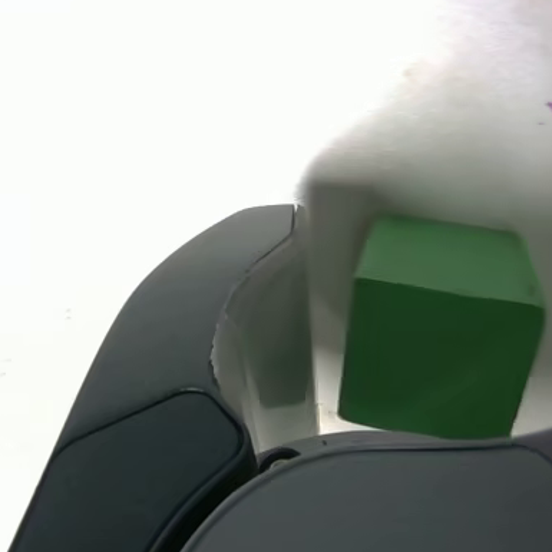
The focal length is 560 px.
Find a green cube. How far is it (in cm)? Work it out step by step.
Position in the image: (446, 308)
Opposite edges: (349, 316), (538, 343)
Apparent size = sqrt((538 - 349)^2 + (343 - 316)^2) = 191 px
Physical size: about 3.9 cm
Depth = focal length * physical size / apparent size = 560 * 3.9 / 191 = 11.4 cm
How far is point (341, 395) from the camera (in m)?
0.13
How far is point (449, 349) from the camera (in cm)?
12.0
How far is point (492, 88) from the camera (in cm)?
13.3
